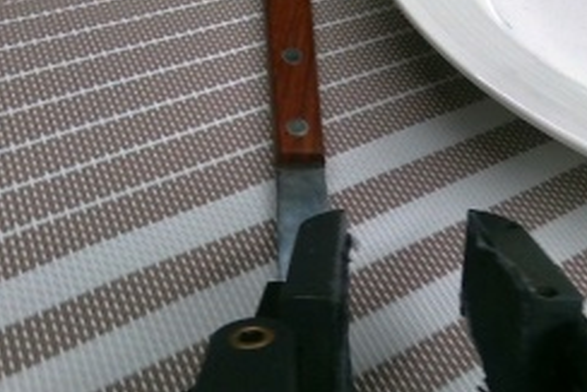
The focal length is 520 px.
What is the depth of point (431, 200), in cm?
14.2
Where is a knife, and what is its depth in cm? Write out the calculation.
Location: (301, 191)
Edge pixels: (272, 108), (318, 105)
Size in the image = √((318 - 272)² + (108 - 105)²) = 46 px
Real size ≈ 1.3 cm
Depth = focal length × real size / size in the image = 520 × 1.3 / 46 = 14.7 cm
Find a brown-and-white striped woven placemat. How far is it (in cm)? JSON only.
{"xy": [73, 82], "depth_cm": 14.9}
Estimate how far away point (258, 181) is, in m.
0.139
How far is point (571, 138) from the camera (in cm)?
11.1
